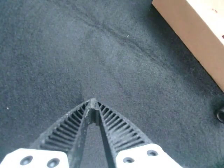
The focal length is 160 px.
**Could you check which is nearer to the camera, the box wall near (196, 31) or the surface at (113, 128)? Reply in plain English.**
The nearer one is the surface at (113, 128).

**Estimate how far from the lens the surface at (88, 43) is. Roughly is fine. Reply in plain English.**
About 17 centimeters.

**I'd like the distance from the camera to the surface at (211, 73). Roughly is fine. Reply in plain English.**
Close to 18 centimeters.

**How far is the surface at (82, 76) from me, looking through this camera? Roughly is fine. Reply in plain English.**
About 16 centimeters.

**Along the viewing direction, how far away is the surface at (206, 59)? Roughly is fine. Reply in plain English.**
I'd estimate 18 centimeters.

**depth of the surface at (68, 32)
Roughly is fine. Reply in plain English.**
Approximately 17 centimeters.

